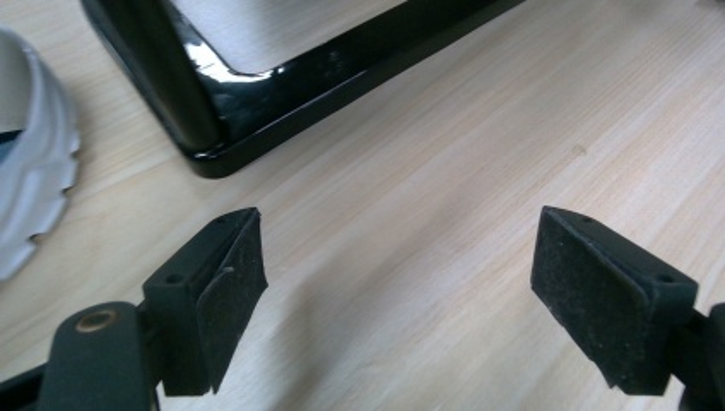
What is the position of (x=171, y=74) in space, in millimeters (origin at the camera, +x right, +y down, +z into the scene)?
(-59, -40, 113)

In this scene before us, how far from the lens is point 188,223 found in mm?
141

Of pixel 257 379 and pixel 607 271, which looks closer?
pixel 607 271

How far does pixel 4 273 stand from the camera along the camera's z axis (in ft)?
0.42

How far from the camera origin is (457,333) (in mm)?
125

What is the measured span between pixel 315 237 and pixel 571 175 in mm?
109

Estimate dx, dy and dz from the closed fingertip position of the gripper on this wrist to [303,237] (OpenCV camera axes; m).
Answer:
(-0.032, 0.004, 0.026)

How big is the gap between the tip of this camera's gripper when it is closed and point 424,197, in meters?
0.04

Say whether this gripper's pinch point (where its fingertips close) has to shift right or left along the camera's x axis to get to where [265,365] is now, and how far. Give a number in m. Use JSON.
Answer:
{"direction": "left", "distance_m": 0.041}

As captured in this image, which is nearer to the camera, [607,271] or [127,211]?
[607,271]

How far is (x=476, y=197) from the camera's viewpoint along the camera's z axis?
5.89 inches

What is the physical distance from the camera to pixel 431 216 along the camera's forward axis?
0.14 metres

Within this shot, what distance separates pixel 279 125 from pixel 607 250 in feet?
0.40

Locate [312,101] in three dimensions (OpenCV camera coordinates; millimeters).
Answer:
(-21, -44, 156)

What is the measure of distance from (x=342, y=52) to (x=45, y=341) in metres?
0.16

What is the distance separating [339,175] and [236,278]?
3.23 inches

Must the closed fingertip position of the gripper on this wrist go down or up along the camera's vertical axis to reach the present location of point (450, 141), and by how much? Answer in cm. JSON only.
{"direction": "up", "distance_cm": 3.6}

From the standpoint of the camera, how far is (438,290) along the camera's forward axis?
0.13 metres

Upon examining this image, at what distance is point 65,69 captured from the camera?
0.577ft

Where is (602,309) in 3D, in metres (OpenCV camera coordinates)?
(0.046, 0.020, 0.071)

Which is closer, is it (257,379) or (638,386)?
(638,386)

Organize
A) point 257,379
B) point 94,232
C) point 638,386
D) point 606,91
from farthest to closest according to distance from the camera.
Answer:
point 606,91 > point 94,232 > point 257,379 > point 638,386

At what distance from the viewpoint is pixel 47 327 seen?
0.12m

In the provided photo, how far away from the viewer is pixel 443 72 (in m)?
0.18

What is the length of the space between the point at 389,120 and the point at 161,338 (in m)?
0.13

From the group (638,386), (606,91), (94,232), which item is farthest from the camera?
(606,91)

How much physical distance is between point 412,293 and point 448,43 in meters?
0.13
